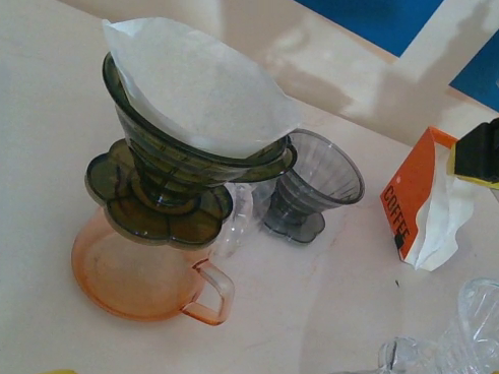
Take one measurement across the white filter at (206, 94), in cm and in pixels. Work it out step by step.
Physical size ≈ 9.7 cm
Opposite edges: (105, 35), (279, 137)
Apparent size = sqrt((279 - 105)^2 + (137 - 35)^2) = 202 px
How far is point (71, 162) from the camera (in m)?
0.360
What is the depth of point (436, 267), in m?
0.542
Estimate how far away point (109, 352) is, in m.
0.277
